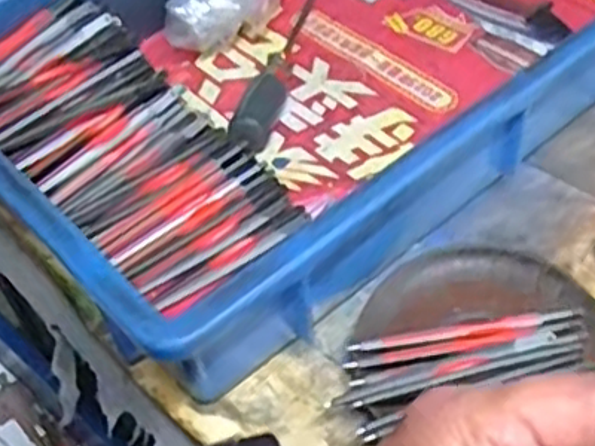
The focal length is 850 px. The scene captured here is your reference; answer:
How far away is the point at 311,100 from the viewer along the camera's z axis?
51.5cm

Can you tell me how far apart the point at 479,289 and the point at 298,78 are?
194mm

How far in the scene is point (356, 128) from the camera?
19.48 inches

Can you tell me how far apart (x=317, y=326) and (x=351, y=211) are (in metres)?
0.078

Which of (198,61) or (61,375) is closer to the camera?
(61,375)

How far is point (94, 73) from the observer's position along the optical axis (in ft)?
1.585

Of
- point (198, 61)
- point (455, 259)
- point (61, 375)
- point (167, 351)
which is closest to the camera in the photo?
point (167, 351)

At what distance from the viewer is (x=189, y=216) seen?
45.0 cm

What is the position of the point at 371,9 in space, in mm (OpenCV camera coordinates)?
(51, -148, 577)

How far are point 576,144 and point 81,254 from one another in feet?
0.918

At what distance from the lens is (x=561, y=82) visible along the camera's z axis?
43.0 centimetres

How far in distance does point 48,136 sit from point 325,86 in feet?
0.545

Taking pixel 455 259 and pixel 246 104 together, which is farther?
pixel 246 104

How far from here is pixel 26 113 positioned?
0.475 metres

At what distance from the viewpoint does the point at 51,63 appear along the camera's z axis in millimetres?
484

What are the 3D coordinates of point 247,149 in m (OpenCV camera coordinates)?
(-0.027, -0.041, 0.471)

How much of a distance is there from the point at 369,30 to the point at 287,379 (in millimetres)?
265

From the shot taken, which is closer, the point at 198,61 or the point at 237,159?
the point at 237,159

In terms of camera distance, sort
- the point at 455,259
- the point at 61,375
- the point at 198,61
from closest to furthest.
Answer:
the point at 455,259 → the point at 61,375 → the point at 198,61

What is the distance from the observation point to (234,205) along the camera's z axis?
45.5 centimetres

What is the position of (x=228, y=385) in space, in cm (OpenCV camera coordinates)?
(-3.1, 7.3, 39.0)

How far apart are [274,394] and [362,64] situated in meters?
0.236

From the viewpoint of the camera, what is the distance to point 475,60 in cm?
52.9
